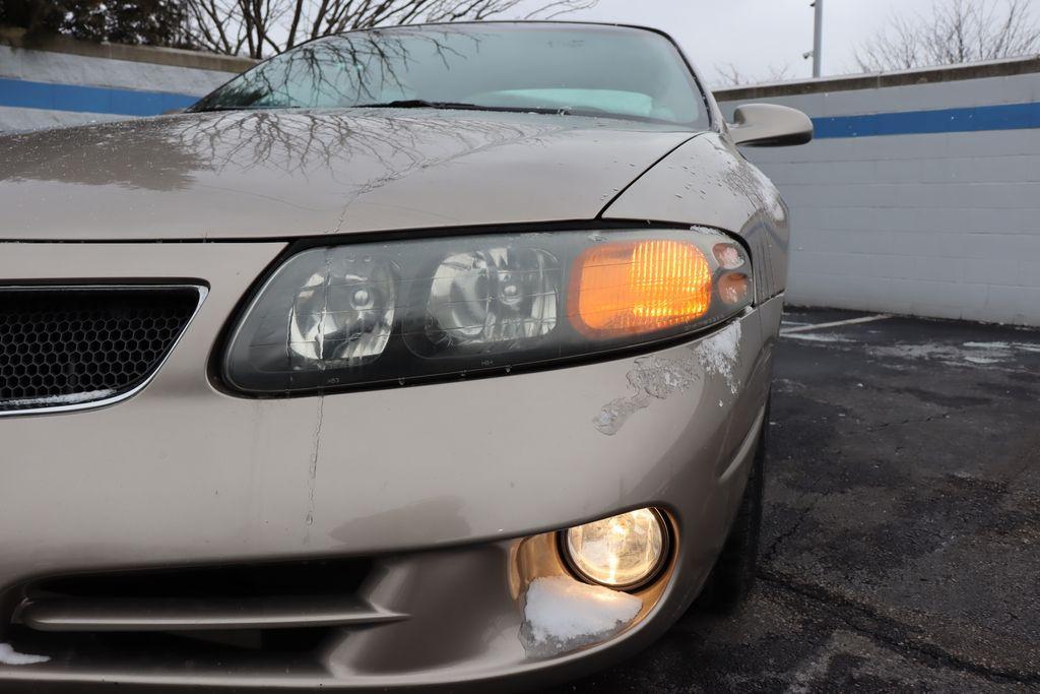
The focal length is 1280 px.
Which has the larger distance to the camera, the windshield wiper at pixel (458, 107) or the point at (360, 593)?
windshield wiper at pixel (458, 107)
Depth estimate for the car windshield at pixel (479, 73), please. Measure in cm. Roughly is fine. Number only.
326
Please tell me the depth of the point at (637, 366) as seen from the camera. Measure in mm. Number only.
1973
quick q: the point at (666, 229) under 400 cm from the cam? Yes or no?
yes
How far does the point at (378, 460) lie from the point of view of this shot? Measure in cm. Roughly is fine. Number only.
185
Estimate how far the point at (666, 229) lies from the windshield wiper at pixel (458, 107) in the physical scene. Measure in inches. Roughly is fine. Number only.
40
